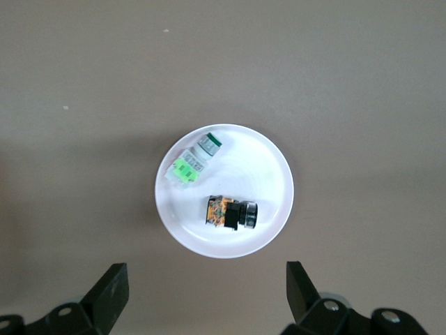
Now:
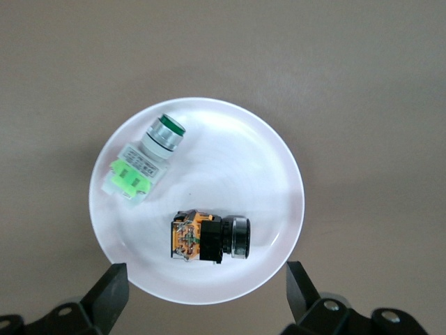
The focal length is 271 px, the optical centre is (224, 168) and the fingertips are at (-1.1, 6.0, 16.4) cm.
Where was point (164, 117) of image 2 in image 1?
[210, 134]
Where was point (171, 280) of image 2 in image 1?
[204, 240]
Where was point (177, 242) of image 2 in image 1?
[210, 214]
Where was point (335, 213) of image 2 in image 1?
[313, 205]
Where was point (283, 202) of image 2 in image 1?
[279, 195]
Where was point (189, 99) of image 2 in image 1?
[226, 124]
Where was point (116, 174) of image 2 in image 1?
[177, 168]
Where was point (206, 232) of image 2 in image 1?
[230, 209]
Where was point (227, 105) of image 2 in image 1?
[249, 130]
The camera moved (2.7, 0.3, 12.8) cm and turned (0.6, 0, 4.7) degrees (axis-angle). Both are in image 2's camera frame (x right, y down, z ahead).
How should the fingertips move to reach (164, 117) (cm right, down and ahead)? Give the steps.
In image 1: (210, 134)
Lens distortion: small
With the camera's turn undone = (210, 134) rotated by (-0.6, 0, -4.7) degrees = (207, 138)
Disparity in x = 207 - 164 = 43 px
Pixels from centre = 207 - 224 = -17 px
Depth = (focal length × move right - pixels from centre × move ahead) / disparity = (271 × 2.7 - (-17) × 12.8) / 43 = (731.7 - (-217.6)) / 43 = 949.3 / 43 = 22.1 cm
Right of the camera = (x - centre x) × depth / focal length = (164 - 224) × 22.1 / 271 = -4.9 cm
Down from the camera = (y - centre y) × depth / focal length = (117 - 168) × 22.1 / 271 = -4.2 cm
From the fingertips = (right, down, depth) - fingertips = (-4.9, -4.2, 22.1) - (-1.1, 6.0, 16.4) = (-3.8, -10.2, 5.7) cm
Would the fingertips close on that exact spot? no
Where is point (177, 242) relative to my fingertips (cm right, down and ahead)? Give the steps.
In image 1: (210, 214)
Lens distortion: small
With the camera's turn undone = (210, 214) rotated by (-0.6, 0, -4.7) degrees = (214, 218)
Disparity in x = 214 - 177 = 37 px
Pixels from centre = 214 - 224 = -10 px
Depth = (focal length × move right - pixels from centre × move ahead) / disparity = (271 × 2.7 - (-10) × 12.8) / 37 = (731.7 - (-128)) / 37 = 859.7 / 37 = 23.2 cm
Right of the camera = (x - centre x) × depth / focal length = (177 - 224) × 23.2 / 271 = -4.0 cm
Down from the camera = (y - centre y) × depth / focal length = (242 - 168) × 23.2 / 271 = 6.3 cm
From the fingertips = (right, down, depth) - fingertips = (-4.0, 6.3, 23.2) - (-1.1, 6.0, 16.4) = (-2.9, 0.3, 6.8) cm
Would the fingertips close on that exact spot? no
